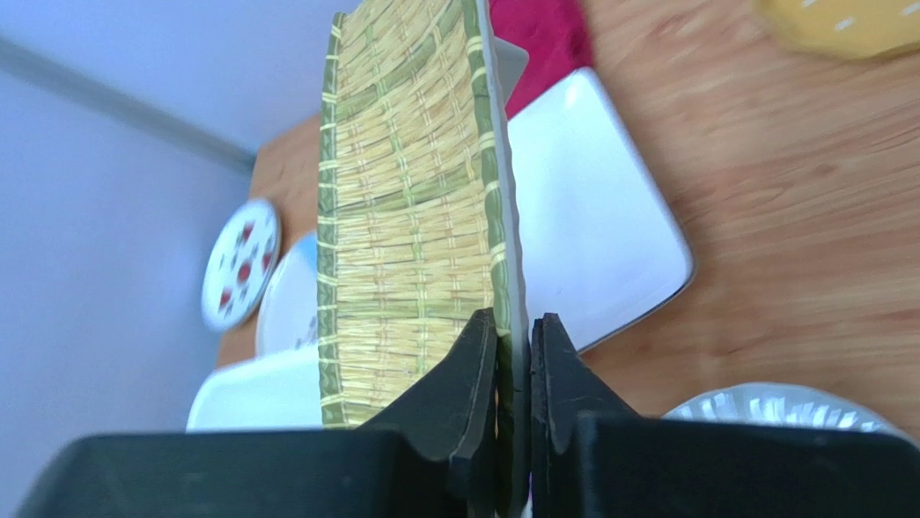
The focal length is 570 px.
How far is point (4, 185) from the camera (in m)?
0.742
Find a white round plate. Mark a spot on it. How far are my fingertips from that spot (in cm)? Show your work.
Where the fingertips would meet: at (509, 323), depth ≈ 14.9 cm
White round plate: at (247, 247), depth ≈ 88.5 cm
Forward = object depth − fingertip depth = 88.5 − 14.9 = 73.6 cm
Right of the fingertips ≈ -41.3 cm
Down from the fingertips ≈ -3.3 cm
Distance = √(forward² + right² + down²) = √(73.6² + (-41.3)² + (-3.3)²) = 84.5 cm
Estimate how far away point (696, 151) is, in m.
0.466
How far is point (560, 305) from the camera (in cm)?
49.1
